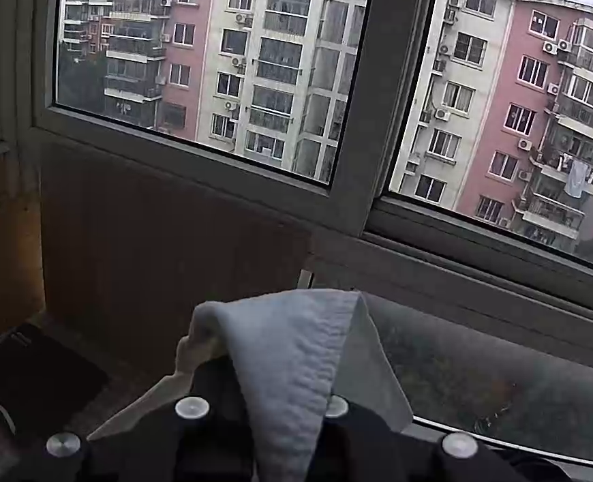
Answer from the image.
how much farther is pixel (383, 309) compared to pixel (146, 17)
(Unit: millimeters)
About 126 mm
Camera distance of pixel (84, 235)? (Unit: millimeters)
About 699 mm
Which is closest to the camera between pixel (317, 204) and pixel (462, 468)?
Pixel (462, 468)
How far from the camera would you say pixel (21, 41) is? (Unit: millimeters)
About 632 mm
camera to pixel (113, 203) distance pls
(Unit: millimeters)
About 645 mm
